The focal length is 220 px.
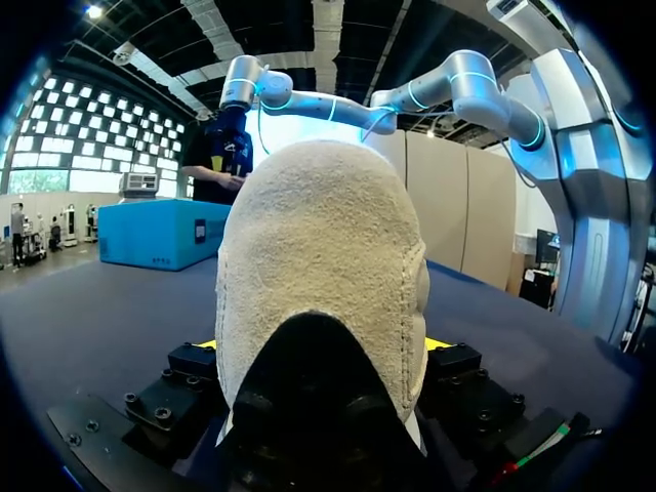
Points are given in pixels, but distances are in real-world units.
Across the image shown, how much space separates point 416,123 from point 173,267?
21.092 ft

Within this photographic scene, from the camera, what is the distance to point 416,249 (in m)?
0.065

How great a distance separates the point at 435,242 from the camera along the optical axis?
2.133 meters

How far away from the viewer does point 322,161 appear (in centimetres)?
6.0

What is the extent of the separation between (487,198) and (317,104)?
2441mm

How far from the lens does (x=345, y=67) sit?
3551 mm

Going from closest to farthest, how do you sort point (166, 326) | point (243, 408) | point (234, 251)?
point (243, 408), point (234, 251), point (166, 326)

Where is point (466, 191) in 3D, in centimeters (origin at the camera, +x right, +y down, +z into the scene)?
(160.8, -68.2, 203.5)

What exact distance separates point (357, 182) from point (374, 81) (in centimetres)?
562.4

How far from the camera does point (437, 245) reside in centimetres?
213.7

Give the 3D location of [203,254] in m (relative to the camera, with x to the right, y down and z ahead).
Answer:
(-0.293, 0.009, 0.460)

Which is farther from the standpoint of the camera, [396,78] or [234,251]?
[396,78]

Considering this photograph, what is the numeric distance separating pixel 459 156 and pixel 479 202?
1.917 feet

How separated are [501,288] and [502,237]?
2.261ft

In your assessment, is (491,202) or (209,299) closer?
(209,299)

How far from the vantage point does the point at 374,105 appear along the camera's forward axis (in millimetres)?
641

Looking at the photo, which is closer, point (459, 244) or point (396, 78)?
point (459, 244)

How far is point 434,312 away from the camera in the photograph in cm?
24.7

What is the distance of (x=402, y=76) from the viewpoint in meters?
3.367

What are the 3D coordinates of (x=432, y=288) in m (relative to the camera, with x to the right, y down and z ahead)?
(0.185, 0.066, 0.343)

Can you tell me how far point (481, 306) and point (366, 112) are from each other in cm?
67.7

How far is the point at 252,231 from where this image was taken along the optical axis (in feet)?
0.202

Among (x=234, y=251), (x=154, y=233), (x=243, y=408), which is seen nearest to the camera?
(x=243, y=408)
